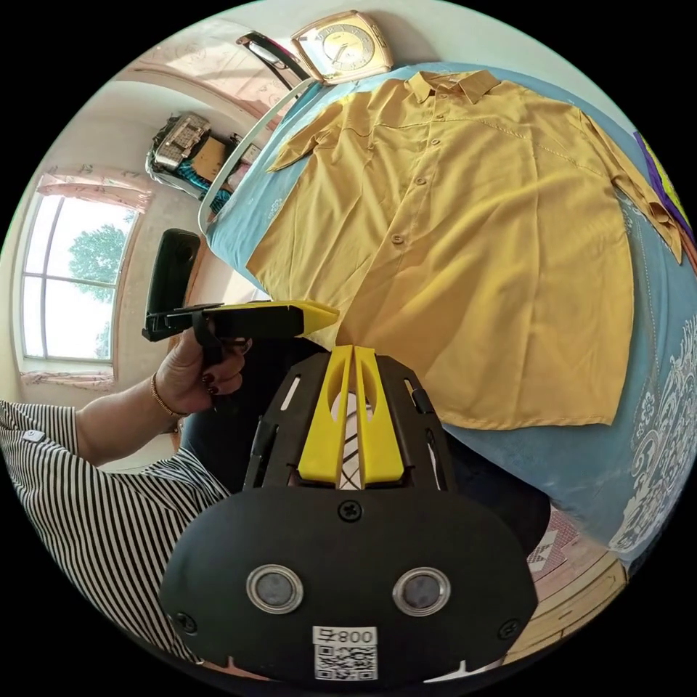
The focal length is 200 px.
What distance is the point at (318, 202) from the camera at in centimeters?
27.4
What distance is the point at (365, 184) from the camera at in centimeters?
23.4
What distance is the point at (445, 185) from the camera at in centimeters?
18.0
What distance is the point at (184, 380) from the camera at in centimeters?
14.9
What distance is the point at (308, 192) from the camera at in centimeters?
29.5
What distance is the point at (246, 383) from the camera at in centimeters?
28.8
